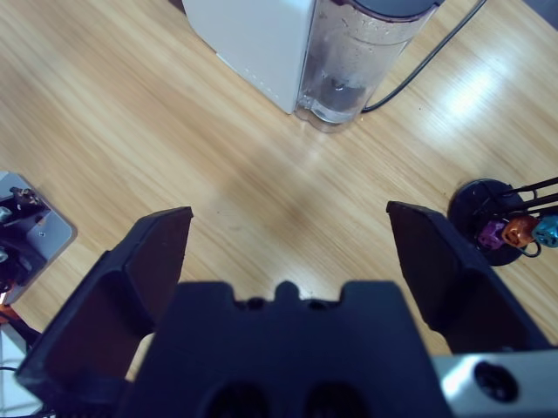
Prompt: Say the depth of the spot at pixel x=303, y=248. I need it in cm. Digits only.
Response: 30.6

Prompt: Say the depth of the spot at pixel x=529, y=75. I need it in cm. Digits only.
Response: 36.7

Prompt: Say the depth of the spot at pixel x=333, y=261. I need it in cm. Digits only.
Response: 30.7

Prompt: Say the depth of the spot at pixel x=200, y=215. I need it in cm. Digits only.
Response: 30.2

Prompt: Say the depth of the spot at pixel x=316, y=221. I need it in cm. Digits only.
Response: 31.2

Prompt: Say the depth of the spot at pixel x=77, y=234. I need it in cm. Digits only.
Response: 28.8

